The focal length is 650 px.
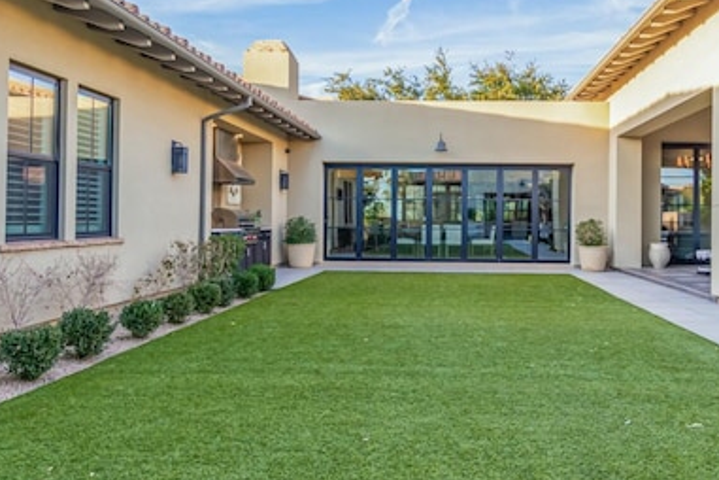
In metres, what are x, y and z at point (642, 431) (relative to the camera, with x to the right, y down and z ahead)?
(1.76, 1.19, 3.93)

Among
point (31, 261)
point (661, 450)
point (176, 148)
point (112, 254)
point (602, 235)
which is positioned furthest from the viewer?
point (602, 235)

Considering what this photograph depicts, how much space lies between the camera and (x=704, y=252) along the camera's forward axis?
14.3 m

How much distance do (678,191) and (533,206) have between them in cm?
365

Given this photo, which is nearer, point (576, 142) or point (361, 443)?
point (361, 443)

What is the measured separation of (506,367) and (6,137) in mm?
5034

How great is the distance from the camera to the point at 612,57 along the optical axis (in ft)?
39.8

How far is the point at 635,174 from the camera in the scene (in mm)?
14715

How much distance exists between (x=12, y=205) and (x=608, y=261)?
12697mm

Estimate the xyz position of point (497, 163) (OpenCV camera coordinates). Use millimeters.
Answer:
(3538, -1952, 16172)

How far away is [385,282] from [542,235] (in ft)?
18.8

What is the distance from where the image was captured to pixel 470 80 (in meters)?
32.8

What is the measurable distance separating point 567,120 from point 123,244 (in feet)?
37.0

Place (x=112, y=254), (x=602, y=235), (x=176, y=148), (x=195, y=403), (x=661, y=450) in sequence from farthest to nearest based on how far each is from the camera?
(x=602, y=235) > (x=176, y=148) > (x=112, y=254) > (x=195, y=403) > (x=661, y=450)

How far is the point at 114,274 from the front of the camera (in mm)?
8486

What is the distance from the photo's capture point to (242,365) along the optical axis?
6.01m

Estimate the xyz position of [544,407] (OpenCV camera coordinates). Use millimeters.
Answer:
(1309, 1173, 4522)

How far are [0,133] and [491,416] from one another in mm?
5039

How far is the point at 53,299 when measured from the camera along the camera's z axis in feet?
23.7

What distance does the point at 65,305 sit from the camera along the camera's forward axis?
24.3 ft

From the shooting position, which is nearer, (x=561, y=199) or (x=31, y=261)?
(x=31, y=261)

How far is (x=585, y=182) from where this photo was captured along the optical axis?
1574cm

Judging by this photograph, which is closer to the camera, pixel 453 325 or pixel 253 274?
pixel 453 325
